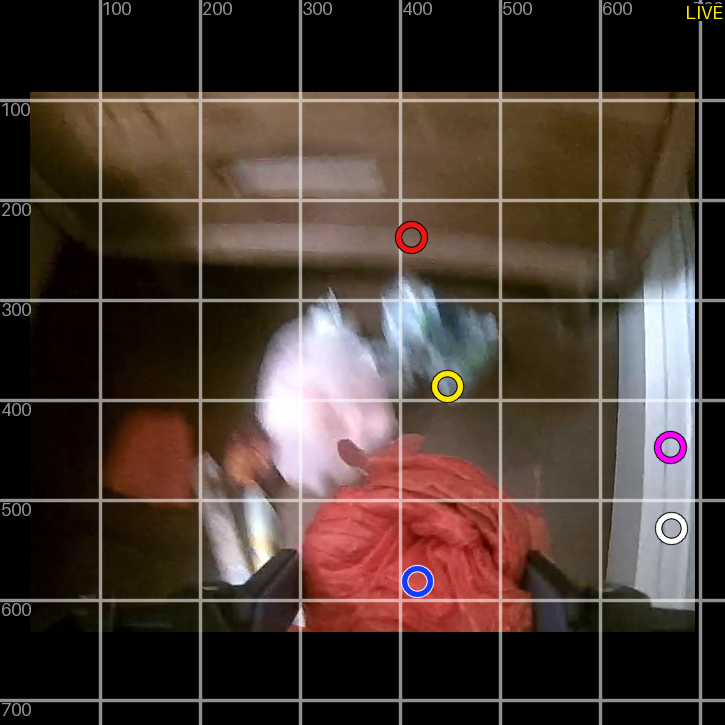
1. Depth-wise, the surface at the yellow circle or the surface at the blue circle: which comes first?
It's the surface at the blue circle.
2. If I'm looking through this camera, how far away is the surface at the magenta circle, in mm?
The surface at the magenta circle sits about 326 mm away.
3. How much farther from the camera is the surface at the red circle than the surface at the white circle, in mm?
Around 74 mm deeper.
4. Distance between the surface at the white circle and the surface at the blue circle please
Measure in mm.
Around 272 mm.
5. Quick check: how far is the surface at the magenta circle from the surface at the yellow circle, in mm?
The distance is about 181 mm.
